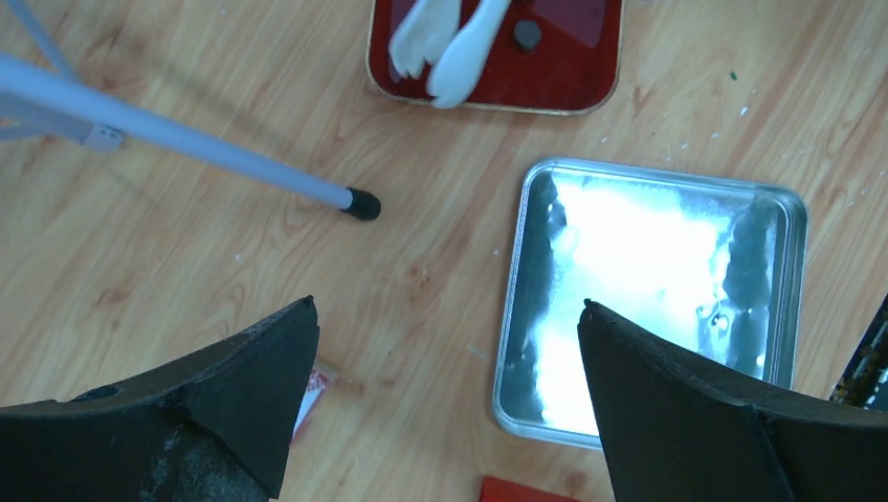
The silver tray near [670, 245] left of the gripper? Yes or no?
No.

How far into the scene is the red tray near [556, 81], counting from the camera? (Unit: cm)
31.2

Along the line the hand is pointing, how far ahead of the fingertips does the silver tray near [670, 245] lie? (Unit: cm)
11.6

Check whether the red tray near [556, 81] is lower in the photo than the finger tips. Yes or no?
No.

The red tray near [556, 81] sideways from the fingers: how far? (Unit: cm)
right 7.3

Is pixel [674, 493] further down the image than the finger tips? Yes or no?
Yes.

